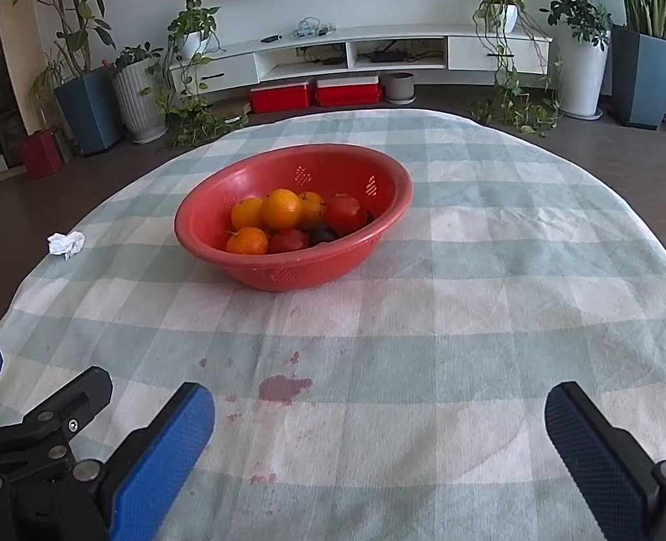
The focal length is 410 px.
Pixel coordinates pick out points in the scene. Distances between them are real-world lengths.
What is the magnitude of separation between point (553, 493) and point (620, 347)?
0.390 ft

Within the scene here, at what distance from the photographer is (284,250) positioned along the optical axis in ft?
1.068

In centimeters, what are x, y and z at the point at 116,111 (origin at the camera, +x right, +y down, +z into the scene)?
(-146.1, -103.6, 225.1)

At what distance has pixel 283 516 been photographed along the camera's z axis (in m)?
0.183

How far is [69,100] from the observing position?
2.039 meters

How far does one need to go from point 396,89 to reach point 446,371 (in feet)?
6.799

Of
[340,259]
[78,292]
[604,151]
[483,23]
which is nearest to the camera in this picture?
[340,259]

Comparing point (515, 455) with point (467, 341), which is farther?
point (467, 341)

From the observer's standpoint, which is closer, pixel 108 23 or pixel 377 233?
pixel 377 233

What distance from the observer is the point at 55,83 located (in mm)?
2095

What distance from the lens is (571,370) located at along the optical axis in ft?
0.723

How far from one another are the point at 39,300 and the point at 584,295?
52.2cm

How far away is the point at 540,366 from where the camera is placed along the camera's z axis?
0.228 metres

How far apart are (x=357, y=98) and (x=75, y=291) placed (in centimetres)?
201.7

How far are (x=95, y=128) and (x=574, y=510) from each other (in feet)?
9.261

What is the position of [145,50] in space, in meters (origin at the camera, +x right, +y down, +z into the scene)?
(-1.169, -1.310, 1.985)

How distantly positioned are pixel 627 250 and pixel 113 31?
2906 millimetres

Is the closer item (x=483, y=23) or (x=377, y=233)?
(x=377, y=233)

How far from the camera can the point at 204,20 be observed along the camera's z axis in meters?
1.870

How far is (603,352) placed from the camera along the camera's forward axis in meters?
0.223

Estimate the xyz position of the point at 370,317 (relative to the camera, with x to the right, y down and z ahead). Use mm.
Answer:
(27, 34, 286)

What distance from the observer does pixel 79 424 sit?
0.437 feet

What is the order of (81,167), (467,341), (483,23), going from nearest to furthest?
(467,341)
(483,23)
(81,167)
